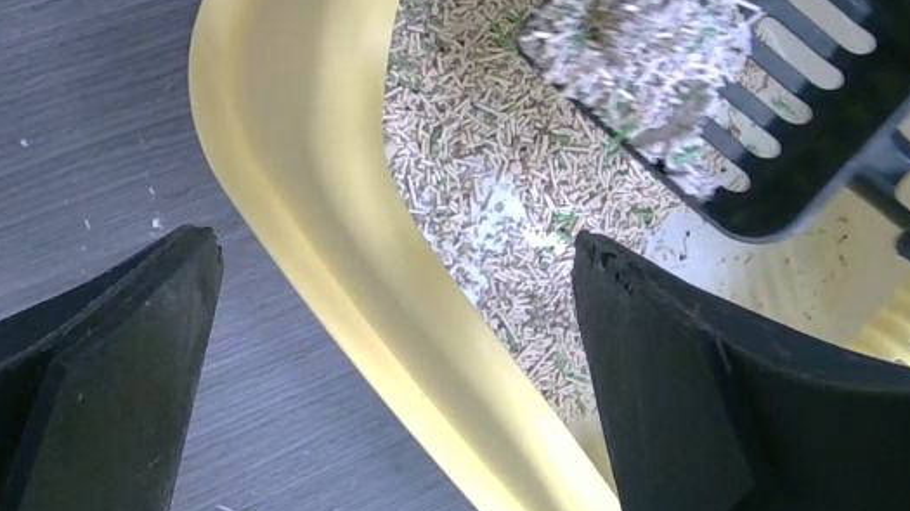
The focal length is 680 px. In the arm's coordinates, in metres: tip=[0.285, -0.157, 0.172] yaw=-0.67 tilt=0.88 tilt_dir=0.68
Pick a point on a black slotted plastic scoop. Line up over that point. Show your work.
Black slotted plastic scoop: pixel (850, 141)
Where the gripper would land: (307, 195)
Offset right in the image ≈ 0.156 m
Offset up in the image ≈ 0.023 m
Image right, in the arm's axes = (cos(yaw), sin(yaw)) = (cos(-0.67), sin(-0.67)) = (0.784, -0.621)
Image up, in the arm's axes = (-sin(yaw), cos(yaw)) = (0.621, 0.784)
Move = offset right · image right + offset up · image up = 0.156 · (0.784, -0.621) + 0.023 · (0.621, 0.784) = (0.137, -0.079) m
Goal = tip + move = (0.285, -0.157) + (0.137, -0.079) = (0.422, -0.236) m
Length of the move = √(0.137² + (-0.079)²) = 0.158 m
Lined up already (within 0.02 m)? 0.158 ≥ 0.02, so no
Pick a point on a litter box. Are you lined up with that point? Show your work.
Litter box: pixel (295, 19)
Where the gripper would land: (307, 195)
Offset right in the image ≈ -0.016 m
Offset up in the image ≈ 0.057 m
Image right, in the arm's axes = (cos(yaw), sin(yaw)) = (cos(-0.67), sin(-0.67)) = (0.784, -0.621)
Image up, in the arm's axes = (-sin(yaw), cos(yaw)) = (0.621, 0.784)
Move = offset right · image right + offset up · image up = -0.016 · (0.784, -0.621) + 0.057 · (0.621, 0.784) = (0.023, 0.055) m
Goal = tip + move = (0.285, -0.157) + (0.023, 0.055) = (0.308, -0.102) m
Length of the move = √(0.023² + 0.055²) = 0.060 m
Lined up (within 0.02 m)? 0.060 ≥ 0.02, so no
